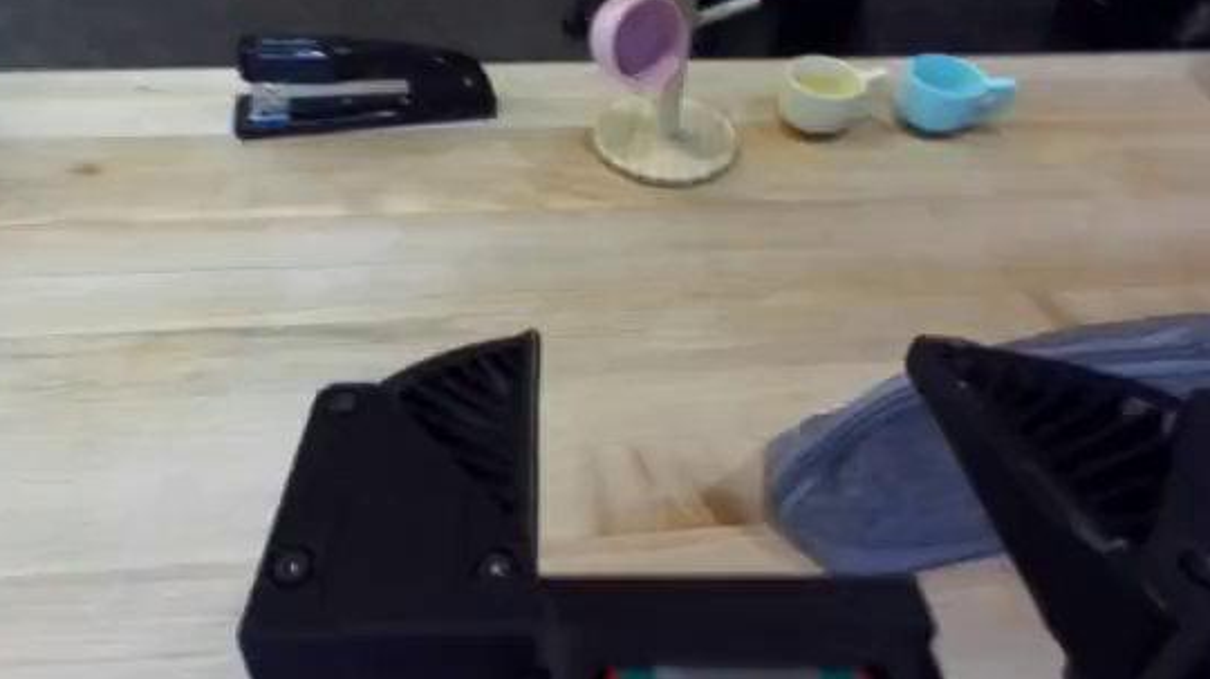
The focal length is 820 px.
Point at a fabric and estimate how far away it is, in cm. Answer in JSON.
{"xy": [875, 507], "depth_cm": 34.4}
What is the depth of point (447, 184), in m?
0.545
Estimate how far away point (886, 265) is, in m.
0.504
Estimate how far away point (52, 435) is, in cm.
40.2
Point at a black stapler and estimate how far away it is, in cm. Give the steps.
Location: (332, 81)
Endpoints: (252, 87), (491, 87)
Apparent size = 491 - 252 = 239 px
True size ≈ 17.1 cm
Distance = focal length · true size / apparent size = 820 · 17.1 / 239 = 58.7 cm
